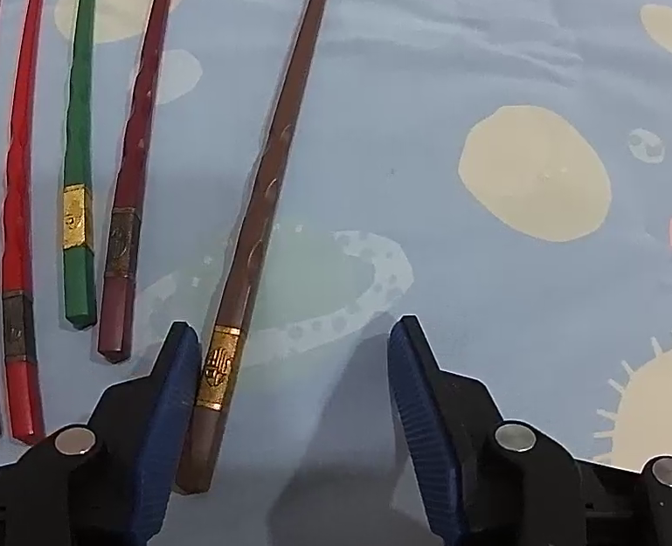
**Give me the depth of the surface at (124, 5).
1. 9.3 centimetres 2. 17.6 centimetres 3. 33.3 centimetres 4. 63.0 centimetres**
2. 17.6 centimetres

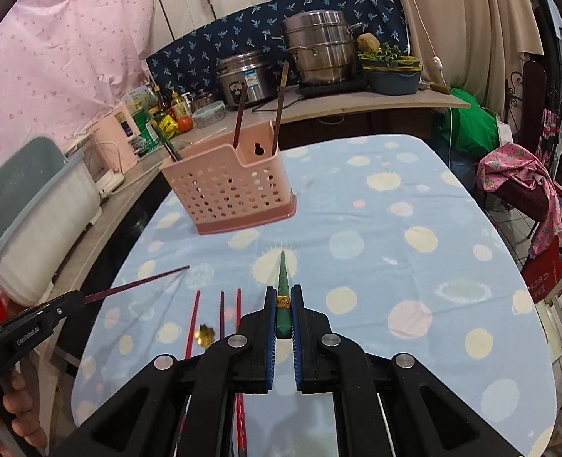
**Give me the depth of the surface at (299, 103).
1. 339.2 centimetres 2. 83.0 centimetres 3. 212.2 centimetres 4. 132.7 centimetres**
2. 83.0 centimetres

